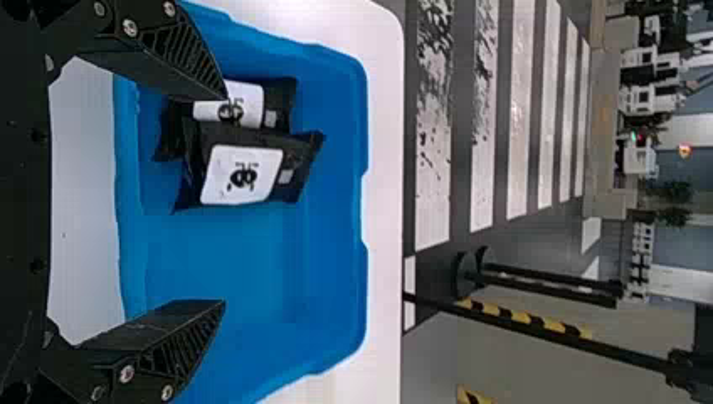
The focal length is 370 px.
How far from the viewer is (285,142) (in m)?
0.34

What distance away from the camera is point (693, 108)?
780.9 cm

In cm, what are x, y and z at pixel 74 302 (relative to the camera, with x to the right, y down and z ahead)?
(-21.1, 7.6, 26.9)

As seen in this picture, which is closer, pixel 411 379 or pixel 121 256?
pixel 121 256

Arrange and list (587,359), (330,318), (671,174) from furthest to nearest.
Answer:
1. (671,174)
2. (587,359)
3. (330,318)

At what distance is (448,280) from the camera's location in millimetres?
2394

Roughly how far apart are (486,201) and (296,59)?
267.1cm

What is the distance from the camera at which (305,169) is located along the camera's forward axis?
0.37m

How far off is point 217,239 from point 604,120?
716.0cm

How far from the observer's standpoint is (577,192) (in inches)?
209.61

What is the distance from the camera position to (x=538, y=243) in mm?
3934

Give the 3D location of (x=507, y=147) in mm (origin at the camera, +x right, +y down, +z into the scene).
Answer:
(1253, -446, 3032)

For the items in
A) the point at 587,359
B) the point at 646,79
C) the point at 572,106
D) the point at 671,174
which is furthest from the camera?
the point at 671,174

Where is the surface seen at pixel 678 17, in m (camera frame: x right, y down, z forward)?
(6.406, -3.649, 7.204)

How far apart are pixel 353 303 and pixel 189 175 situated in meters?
0.22

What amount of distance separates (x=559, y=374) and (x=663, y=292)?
30.307ft

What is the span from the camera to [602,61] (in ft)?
18.76

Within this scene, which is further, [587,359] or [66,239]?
[587,359]

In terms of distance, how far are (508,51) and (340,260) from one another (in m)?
3.08

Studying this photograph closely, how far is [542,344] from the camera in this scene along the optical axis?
7.110 ft

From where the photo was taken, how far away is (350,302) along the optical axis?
1.345 feet

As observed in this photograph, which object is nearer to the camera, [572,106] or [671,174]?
[572,106]

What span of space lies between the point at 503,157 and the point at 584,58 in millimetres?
3323
